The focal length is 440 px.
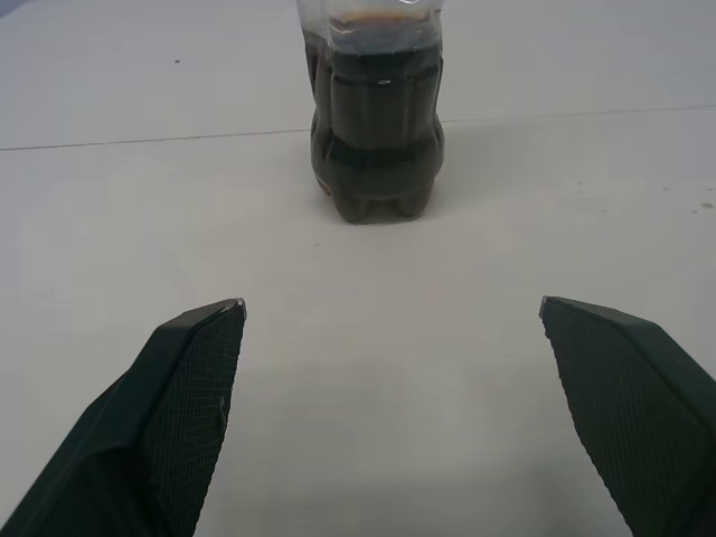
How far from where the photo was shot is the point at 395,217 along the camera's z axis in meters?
0.215

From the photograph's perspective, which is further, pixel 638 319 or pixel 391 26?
pixel 391 26

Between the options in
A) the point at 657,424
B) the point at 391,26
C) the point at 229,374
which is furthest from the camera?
the point at 391,26

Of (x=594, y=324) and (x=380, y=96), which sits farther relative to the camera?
(x=380, y=96)

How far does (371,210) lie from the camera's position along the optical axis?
21.3 cm

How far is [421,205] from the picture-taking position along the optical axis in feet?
0.682

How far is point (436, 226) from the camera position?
8.37 inches

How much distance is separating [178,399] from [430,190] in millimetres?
164

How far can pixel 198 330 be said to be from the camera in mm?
77

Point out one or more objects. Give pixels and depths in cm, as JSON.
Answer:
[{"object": "bottle", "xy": [376, 124], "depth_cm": 17.6}]

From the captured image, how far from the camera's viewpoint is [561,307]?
0.095 m

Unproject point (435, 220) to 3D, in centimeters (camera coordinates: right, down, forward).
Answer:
(3.8, -2.4, 21.5)

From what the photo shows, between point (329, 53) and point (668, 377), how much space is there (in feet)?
0.482

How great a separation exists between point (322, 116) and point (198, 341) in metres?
0.133

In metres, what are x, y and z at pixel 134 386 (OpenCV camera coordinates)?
(-0.032, 0.017, 0.064)

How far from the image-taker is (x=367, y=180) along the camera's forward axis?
7.59 inches

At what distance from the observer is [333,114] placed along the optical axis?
0.178m

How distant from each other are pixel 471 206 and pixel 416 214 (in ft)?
0.098
